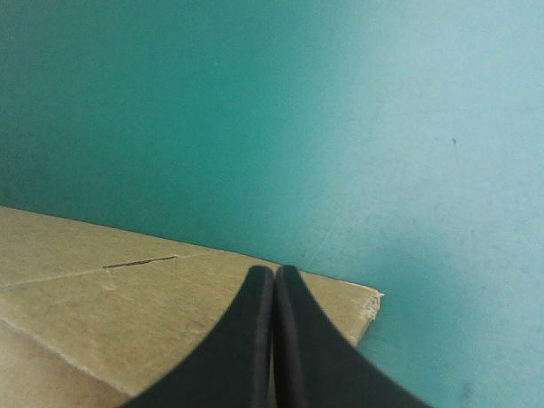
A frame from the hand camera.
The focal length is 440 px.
For the spot at pixel 156,227 versus the spot at pixel 293,282, the deeper object is the spot at pixel 156,227.
The spot at pixel 315,208 is at a depth of 289 millimeters.
The real-world distance between the spot at pixel 301,240 and the spot at pixel 478,395 is approximately 133 millimeters.
The spot at pixel 478,395 appears at a camera distance of 255 millimeters.
The spot at pixel 315,208 and the spot at pixel 150,232 sit about 123 millimeters from each other.
As the crow flies, the spot at pixel 330,111 to the spot at pixel 293,282 is 204 millimeters.
The estimated depth of the spot at pixel 301,240 from the camera is 290 millimeters.
